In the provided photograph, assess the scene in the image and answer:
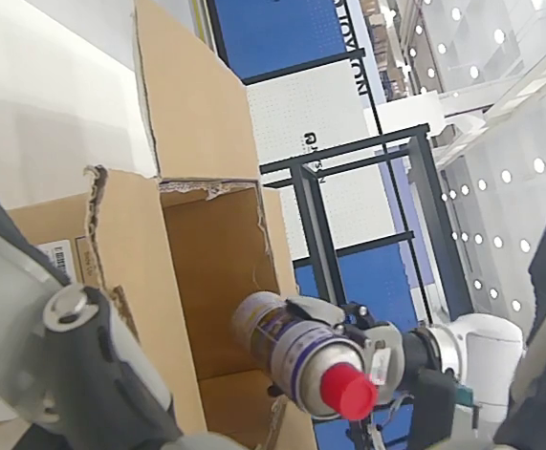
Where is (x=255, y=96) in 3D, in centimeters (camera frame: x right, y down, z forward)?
(-13.8, -99.5, 354.2)

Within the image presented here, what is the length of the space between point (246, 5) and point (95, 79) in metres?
3.362

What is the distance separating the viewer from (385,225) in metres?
3.377

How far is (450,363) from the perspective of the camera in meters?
0.468

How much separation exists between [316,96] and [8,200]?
3251 mm

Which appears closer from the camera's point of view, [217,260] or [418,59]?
[217,260]

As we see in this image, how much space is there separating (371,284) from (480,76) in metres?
4.309

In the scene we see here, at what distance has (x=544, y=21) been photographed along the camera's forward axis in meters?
5.163

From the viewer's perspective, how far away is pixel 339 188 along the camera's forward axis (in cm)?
342.7

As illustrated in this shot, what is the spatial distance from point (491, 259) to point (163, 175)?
7.616 metres

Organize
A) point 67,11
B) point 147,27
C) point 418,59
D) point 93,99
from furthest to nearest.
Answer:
point 418,59 > point 67,11 > point 93,99 > point 147,27

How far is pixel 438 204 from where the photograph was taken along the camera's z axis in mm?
1145

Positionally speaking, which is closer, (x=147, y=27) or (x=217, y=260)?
(x=147, y=27)

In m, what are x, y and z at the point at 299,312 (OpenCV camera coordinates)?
(0.025, 0.079, 0.422)

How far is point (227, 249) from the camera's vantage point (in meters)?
0.598

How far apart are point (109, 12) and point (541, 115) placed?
6.258 meters

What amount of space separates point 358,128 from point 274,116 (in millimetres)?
651

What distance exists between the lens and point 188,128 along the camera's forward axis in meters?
0.341

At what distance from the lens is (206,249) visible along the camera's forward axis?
1.965ft

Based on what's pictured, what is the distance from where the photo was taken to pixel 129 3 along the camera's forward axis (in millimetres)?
2315

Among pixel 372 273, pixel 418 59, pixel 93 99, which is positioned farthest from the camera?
pixel 418 59

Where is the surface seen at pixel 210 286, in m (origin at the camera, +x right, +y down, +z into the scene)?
(-0.077, 0.076, 0.602)

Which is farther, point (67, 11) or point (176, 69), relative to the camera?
point (67, 11)
